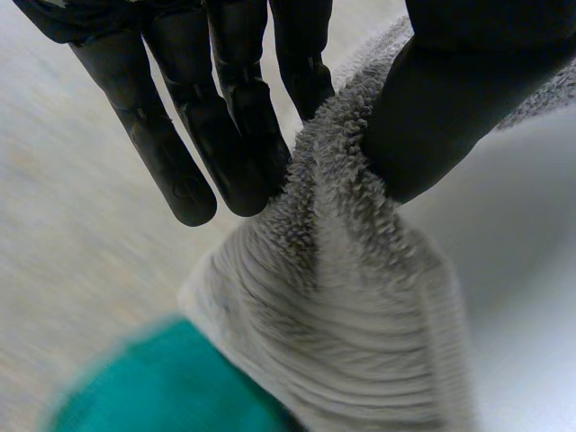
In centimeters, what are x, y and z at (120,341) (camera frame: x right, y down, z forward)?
(-25.9, 18.8, 53.9)

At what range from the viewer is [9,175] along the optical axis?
492 millimetres

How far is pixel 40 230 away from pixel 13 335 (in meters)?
0.151

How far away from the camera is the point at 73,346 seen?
1.696 feet

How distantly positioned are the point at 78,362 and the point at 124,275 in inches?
5.52

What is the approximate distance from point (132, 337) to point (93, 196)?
0.733 feet

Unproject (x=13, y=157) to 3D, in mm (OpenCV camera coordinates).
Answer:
(-389, -86, 494)

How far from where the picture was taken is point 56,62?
509 millimetres

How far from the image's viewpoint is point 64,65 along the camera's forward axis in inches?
20.16

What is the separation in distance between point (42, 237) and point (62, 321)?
12.7 centimetres

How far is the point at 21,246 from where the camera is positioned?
497mm

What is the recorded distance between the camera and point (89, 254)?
52.4 cm

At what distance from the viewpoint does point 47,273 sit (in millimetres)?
507

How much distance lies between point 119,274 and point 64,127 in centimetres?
23.0

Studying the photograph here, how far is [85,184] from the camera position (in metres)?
0.520

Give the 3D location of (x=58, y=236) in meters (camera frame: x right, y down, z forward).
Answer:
(-0.336, 0.025, 0.511)

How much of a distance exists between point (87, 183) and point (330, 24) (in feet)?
1.708

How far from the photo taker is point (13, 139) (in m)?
0.494
